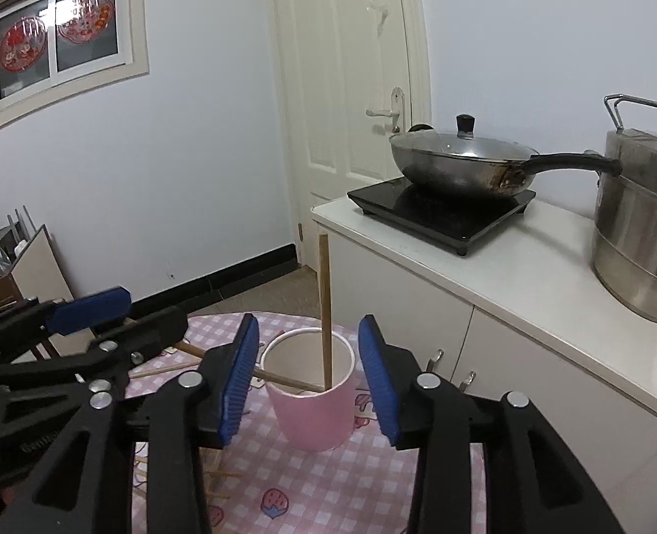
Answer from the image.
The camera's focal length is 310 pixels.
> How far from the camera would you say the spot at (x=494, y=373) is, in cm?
37.9cm.
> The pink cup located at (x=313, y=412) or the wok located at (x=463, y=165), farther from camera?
The wok.
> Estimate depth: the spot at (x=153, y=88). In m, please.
1.119m.
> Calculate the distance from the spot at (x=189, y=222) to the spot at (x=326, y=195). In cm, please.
74.7cm.
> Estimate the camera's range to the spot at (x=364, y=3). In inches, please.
31.2in.
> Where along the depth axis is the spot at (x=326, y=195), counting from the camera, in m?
1.491m.
